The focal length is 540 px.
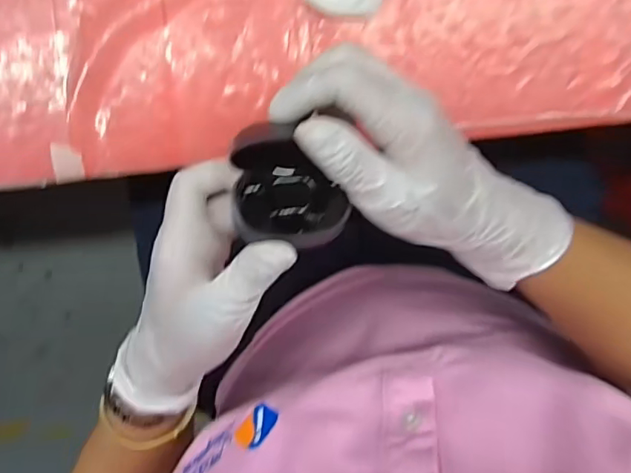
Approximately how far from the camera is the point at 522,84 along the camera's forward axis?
0.333 meters

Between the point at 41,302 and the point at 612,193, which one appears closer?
the point at 612,193

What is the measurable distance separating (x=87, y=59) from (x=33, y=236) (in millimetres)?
824

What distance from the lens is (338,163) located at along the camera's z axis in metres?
0.233

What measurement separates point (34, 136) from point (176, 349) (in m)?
0.172

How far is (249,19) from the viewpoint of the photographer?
0.317 meters

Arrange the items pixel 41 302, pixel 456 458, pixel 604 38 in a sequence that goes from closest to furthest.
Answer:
pixel 456 458 → pixel 604 38 → pixel 41 302

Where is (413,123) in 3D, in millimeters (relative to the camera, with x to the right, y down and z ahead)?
(43, -51, 236)

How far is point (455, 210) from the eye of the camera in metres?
0.255

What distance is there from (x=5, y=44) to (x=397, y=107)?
9.91 inches

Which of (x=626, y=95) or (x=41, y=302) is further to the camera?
(x=41, y=302)

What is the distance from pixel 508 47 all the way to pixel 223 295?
230mm

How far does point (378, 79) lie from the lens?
0.231m

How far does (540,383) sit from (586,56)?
19.8 cm

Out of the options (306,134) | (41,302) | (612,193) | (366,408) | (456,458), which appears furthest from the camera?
(41,302)

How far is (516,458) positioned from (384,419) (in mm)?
64

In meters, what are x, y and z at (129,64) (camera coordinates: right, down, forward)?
(-0.117, -0.108, 0.321)

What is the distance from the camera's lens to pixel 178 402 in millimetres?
310

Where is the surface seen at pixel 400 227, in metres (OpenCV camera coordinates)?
(0.040, -0.005, 0.259)

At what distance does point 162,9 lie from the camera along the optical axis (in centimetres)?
31.6

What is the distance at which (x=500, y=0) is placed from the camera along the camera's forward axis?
32.1cm

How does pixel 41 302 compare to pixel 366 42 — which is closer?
pixel 366 42

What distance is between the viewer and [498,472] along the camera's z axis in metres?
0.250
